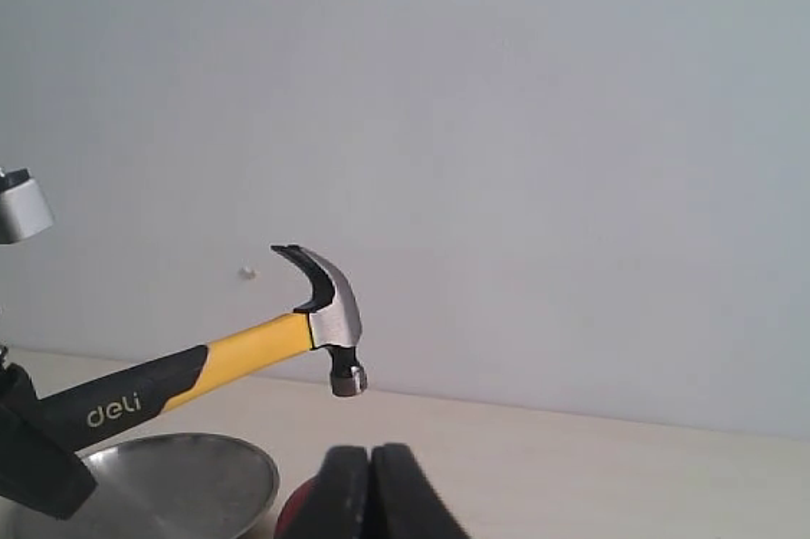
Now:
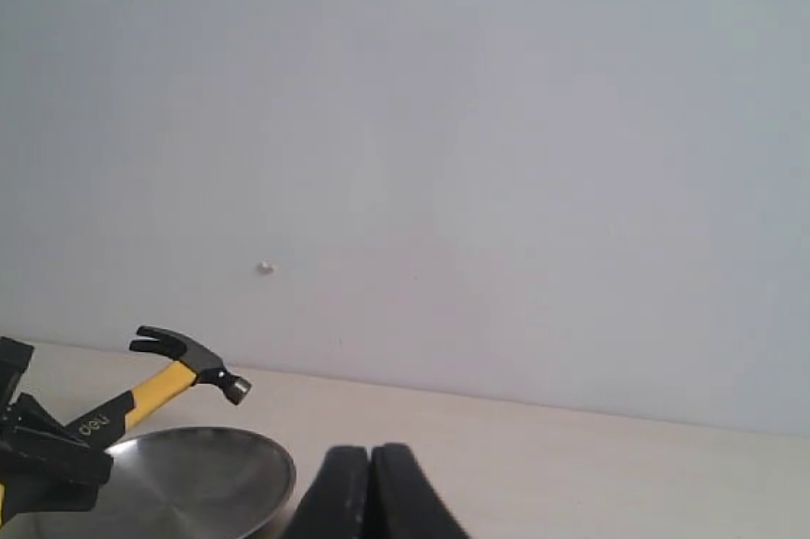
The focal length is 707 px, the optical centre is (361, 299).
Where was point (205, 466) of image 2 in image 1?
[186, 473]
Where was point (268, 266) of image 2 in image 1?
[250, 271]
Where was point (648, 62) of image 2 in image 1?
[621, 68]
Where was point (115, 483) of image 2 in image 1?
[98, 493]
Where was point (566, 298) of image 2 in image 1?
[544, 300]
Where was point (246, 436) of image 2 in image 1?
[227, 441]
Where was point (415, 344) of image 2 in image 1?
[396, 348]
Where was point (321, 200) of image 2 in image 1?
[301, 205]
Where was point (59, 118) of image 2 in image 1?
[37, 125]
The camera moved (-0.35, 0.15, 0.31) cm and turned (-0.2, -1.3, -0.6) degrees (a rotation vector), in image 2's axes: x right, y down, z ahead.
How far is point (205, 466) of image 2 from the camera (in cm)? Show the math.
Match in image 1: (186, 473)
Lens distortion: small
Without the rotation = (186, 473) rotated by (0.2, 1.3, 0.6) degrees = (201, 468)
Shift in x = 201 - 205 = -4 px, too small to triangulate
Depth ~ 62.6 cm
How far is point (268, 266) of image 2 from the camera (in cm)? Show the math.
Match in image 1: (250, 271)
Lens distortion: small
Without the rotation = (250, 271) rotated by (0.2, 1.3, 0.6) degrees = (267, 268)
Shift in y = 268 - 266 = 2 px, too small to triangulate
Depth ~ 82.6 cm
